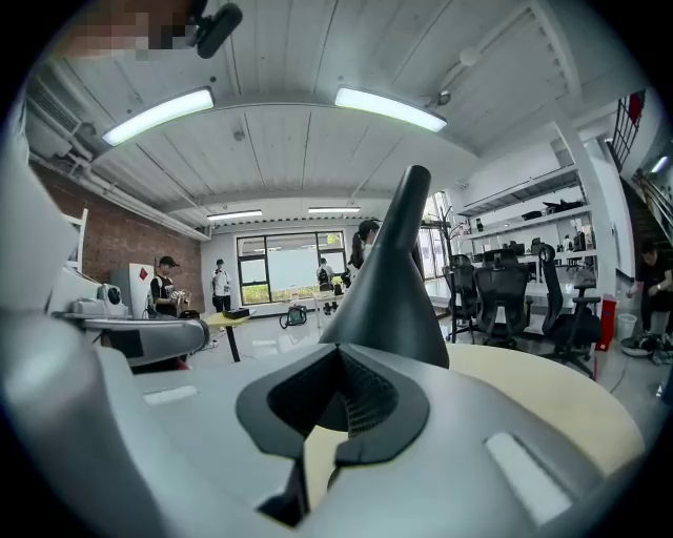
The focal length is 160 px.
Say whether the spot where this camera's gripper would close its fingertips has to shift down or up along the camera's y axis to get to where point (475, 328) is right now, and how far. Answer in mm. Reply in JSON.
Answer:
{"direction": "down", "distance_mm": 697}

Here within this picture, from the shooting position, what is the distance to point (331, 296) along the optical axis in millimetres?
2185

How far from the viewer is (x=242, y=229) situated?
3769 millimetres

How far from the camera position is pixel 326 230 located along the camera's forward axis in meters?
4.35

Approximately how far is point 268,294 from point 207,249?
6.877 feet

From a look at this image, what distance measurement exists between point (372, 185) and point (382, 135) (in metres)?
1.21

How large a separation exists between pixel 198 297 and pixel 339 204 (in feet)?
13.65

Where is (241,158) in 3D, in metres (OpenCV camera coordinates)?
(-1.215, -1.353, 1.565)

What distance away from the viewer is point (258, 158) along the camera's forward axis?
1.65m

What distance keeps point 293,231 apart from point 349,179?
2.23m

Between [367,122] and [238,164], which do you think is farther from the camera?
[238,164]

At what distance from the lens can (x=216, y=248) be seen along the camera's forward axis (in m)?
3.62

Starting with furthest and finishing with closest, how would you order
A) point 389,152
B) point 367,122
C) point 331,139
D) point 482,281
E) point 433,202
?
1. point 433,202
2. point 389,152
3. point 331,139
4. point 367,122
5. point 482,281

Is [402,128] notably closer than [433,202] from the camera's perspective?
Yes

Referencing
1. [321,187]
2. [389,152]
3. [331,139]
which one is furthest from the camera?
[321,187]

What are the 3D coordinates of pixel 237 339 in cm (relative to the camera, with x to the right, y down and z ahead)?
(-182.0, 130.6, 241.0)

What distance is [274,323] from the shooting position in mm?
3300

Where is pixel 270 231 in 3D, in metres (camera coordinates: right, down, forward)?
(-1.833, -0.944, 4.019)

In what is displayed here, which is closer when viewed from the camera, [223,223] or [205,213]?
[205,213]

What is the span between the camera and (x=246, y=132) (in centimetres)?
122.3

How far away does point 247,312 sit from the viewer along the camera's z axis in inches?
55.96

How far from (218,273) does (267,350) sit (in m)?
2.08

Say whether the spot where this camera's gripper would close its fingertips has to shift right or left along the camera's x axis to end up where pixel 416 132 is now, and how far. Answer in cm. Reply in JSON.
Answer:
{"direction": "right", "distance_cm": 92.4}

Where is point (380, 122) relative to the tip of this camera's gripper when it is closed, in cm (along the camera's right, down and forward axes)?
(44.2, -159.2, 121.3)

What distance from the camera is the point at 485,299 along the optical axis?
41.87 inches

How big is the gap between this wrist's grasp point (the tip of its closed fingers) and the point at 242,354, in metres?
2.58

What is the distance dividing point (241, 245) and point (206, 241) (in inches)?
39.36
